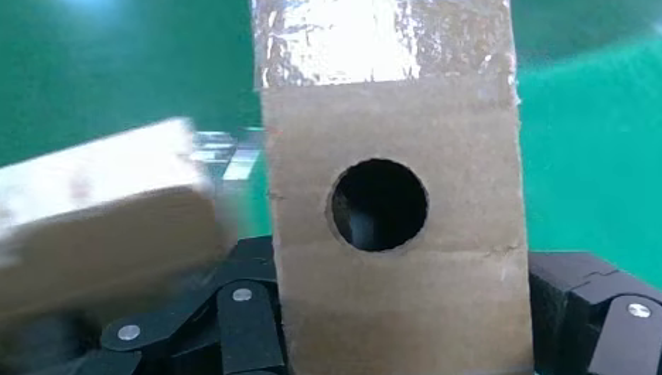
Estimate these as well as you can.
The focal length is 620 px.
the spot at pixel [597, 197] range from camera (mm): 624
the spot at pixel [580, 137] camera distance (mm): 641
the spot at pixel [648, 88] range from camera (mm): 665
